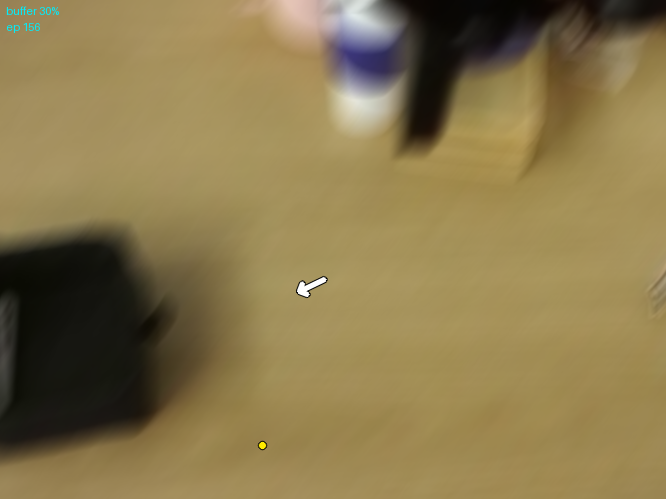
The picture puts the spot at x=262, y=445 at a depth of six hundred twenty-four millimetres.
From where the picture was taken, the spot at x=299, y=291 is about six hundred ninety-five millimetres away.
